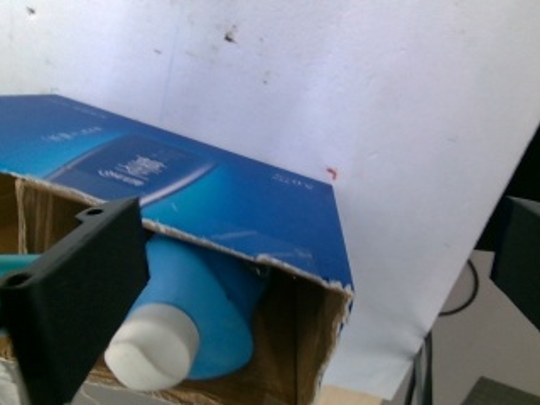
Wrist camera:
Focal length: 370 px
Of the spot at x=233, y=135 and the bottle located at x=191, y=313, nearest the camera position is the bottle located at x=191, y=313.
From the viewpoint of this photo, the box located at x=183, y=183 is 212 mm away.
The spot at x=196, y=75 has a depth from the camera of 296 mm.
The camera sees the spot at x=483, y=135 at a depth of 292 mm.
The camera is separated from the spot at x=259, y=151 by 312 mm.
